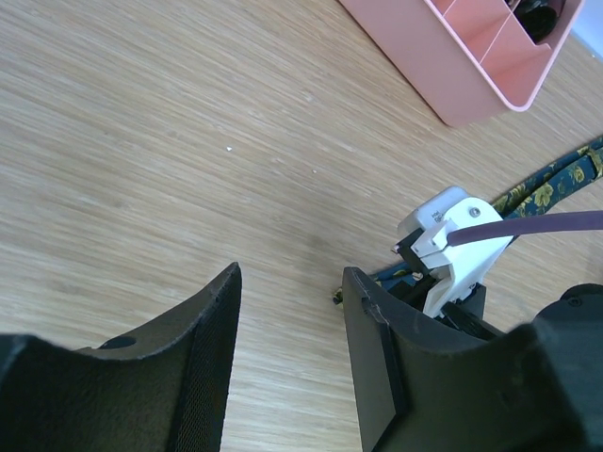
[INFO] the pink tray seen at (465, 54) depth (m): 0.335
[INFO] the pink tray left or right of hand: right
